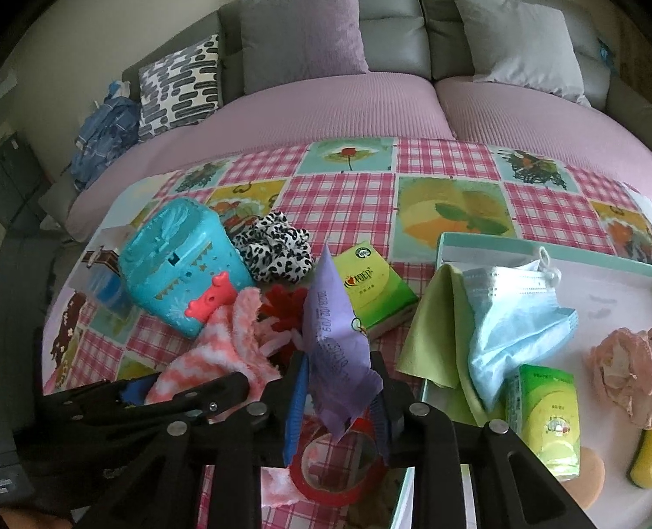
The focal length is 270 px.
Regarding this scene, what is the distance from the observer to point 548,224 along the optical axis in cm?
19.0

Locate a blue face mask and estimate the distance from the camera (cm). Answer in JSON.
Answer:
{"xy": [514, 312], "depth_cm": 11.1}

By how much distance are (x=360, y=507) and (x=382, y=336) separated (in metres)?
0.113

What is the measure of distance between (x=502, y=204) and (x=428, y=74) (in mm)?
741

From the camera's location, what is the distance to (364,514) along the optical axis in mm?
100

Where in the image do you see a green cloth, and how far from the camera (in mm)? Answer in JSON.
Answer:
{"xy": [436, 329], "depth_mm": 128}

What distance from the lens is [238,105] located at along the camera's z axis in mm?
681

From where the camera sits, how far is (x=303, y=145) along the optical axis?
36.4cm

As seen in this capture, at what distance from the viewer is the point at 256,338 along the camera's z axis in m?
0.154

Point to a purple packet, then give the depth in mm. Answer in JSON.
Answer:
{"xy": [334, 329], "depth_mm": 107}

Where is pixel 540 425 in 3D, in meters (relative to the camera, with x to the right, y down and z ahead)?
(0.101, 0.072, 0.077)

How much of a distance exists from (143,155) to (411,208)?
92.8 centimetres

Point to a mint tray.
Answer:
[621,263]

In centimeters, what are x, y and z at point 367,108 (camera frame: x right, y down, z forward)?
(7.6, -29.6, 43.6)

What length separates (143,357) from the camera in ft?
0.660

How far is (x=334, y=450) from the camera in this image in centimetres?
12.9

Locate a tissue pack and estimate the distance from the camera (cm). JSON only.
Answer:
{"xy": [544, 416], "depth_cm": 7.9}

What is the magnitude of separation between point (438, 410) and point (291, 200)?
0.255 metres

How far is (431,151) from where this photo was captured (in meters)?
0.292

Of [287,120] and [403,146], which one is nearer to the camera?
[403,146]

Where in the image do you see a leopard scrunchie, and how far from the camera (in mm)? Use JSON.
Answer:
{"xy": [271, 247], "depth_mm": 200}

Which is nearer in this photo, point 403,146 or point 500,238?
point 500,238
